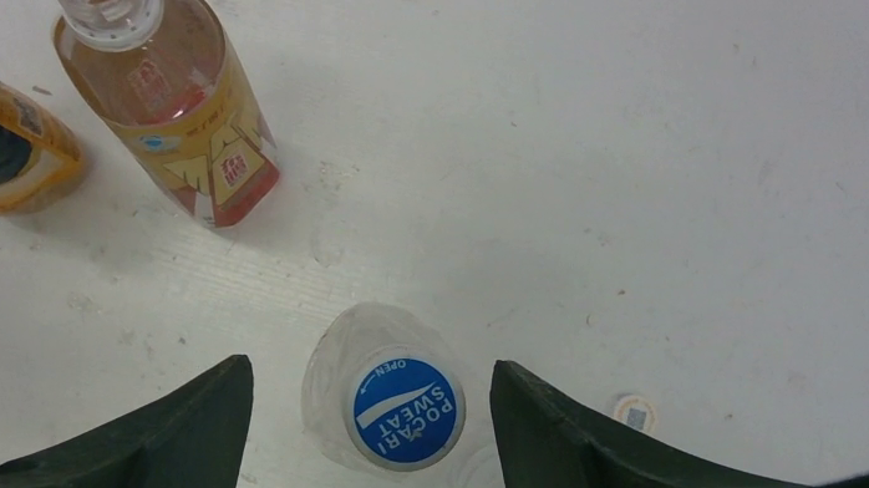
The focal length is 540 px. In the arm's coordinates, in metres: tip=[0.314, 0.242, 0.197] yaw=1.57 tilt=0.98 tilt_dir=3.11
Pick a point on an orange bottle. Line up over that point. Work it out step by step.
Orange bottle: at (152, 65)
Spot straight below the gripper: (369, 364)
Offset right in the image ~ -0.075 m
Offset up in the image ~ 0.103 m
Image right, in the arm's axes = (cos(yaw), sin(yaw)) = (cos(1.57), sin(1.57)) = (0.001, 1.000)
Image up, in the arm's axes = (-sin(yaw), cos(yaw)) = (-1.000, 0.001)
Move = offset right * image right + offset up * image up = -0.075 * (0.001, 1.000) + 0.103 * (-1.000, 0.001) = (-0.103, -0.075) m
New position = tip + move = (0.314, 0.242) + (-0.103, -0.075) = (0.211, 0.167) m
Distance to move = sqrt((-0.103)**2 + (-0.075)**2) = 0.127 m
Lined up already (within 0.02 m)? 0.127 >= 0.02, so no
